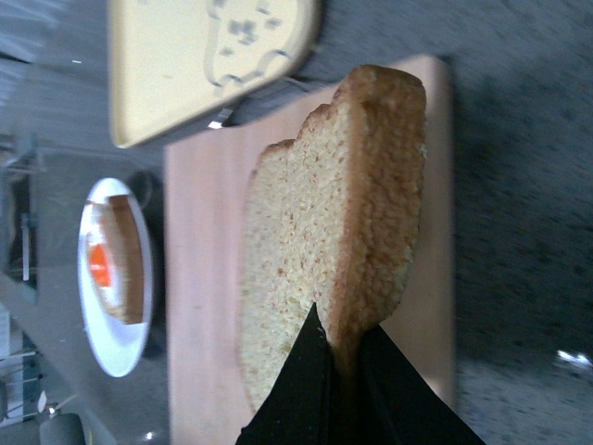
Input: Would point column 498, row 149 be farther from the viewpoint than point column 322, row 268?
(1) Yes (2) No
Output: 1
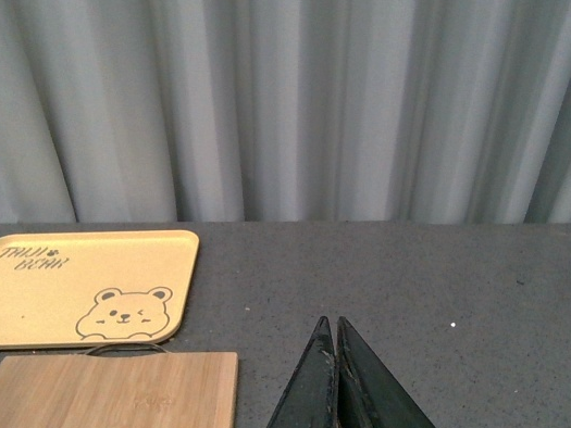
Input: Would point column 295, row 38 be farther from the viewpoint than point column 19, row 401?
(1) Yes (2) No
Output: 1
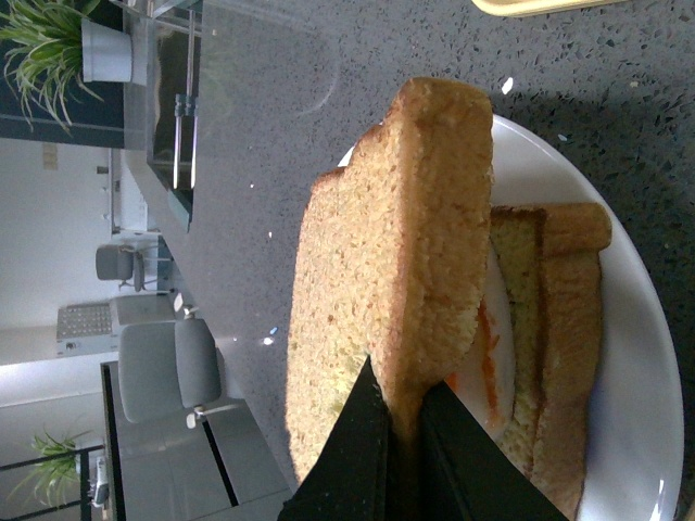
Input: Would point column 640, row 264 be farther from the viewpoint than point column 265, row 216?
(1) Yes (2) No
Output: 2
